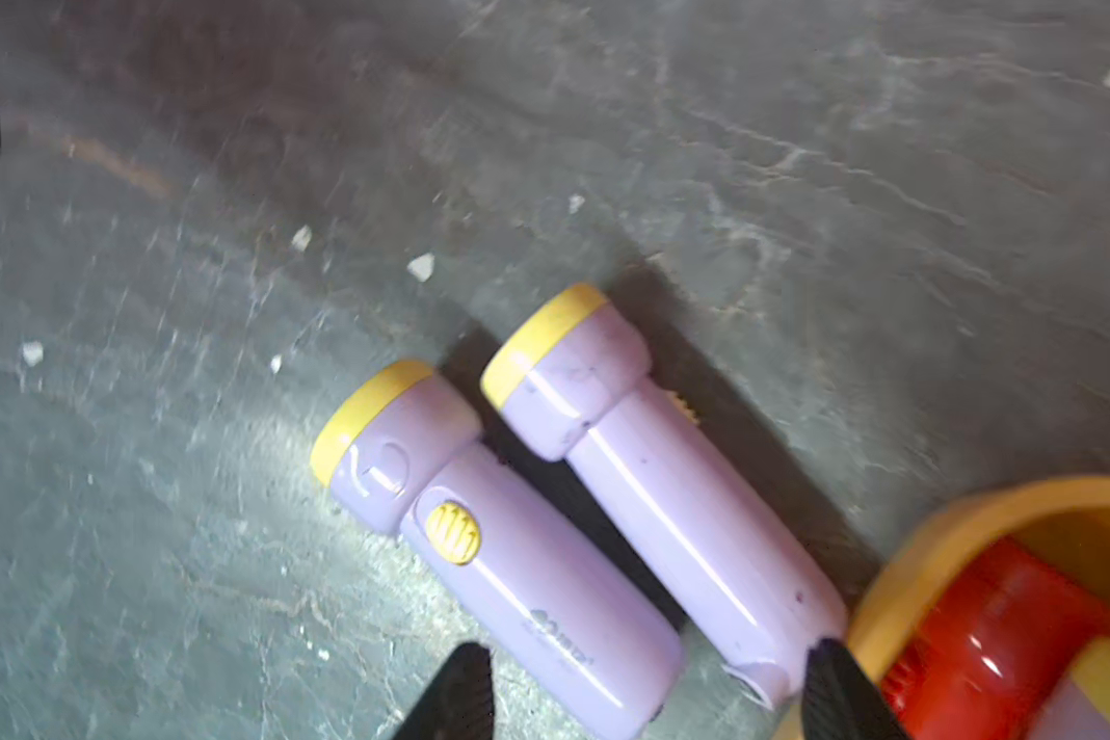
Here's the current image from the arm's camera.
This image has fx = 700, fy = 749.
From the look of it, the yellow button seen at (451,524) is 198 mm from the camera.
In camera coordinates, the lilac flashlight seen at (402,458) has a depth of 198 mm.
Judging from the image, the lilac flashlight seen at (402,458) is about 118 mm long.
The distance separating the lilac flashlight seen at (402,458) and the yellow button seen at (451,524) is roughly 22 mm.
